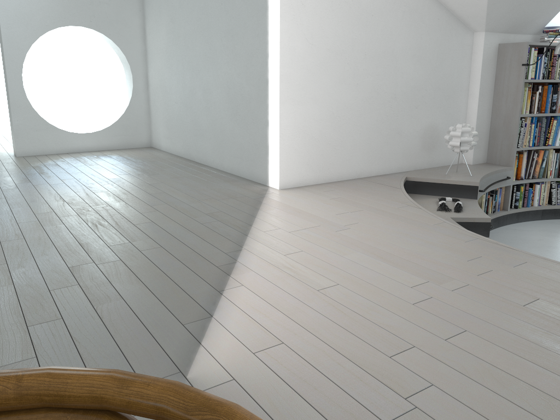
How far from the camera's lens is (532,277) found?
2429mm

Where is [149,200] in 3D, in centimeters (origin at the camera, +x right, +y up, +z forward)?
(-107, -4, 394)

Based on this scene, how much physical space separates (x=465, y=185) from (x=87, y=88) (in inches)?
433

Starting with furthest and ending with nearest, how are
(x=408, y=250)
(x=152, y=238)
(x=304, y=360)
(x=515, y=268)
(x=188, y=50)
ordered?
(x=188, y=50)
(x=152, y=238)
(x=408, y=250)
(x=515, y=268)
(x=304, y=360)

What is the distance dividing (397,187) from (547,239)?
198cm

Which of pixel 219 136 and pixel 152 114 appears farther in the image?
pixel 152 114

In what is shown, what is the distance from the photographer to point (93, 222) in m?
3.32

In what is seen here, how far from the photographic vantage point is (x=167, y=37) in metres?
6.06

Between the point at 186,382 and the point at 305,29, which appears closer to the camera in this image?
the point at 186,382

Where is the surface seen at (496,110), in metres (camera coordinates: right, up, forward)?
(2.50, 0.99, 5.60)

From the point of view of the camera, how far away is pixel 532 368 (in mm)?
1660

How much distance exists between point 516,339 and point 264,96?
3061 millimetres

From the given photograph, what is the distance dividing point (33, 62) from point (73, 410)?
10578 millimetres

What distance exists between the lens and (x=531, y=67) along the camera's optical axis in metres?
5.34

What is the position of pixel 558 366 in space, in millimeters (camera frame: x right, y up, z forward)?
(962, -590, 1677)

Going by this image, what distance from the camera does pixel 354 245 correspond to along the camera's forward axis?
288 cm

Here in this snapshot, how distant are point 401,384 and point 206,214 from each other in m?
2.22

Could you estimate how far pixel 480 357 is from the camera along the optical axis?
1.73 metres

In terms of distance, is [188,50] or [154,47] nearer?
[188,50]

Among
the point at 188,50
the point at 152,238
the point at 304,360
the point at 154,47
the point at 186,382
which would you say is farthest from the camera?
the point at 154,47

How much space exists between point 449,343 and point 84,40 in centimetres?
1301

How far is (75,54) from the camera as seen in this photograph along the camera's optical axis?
389 inches

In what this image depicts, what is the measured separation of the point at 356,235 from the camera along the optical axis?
307 cm
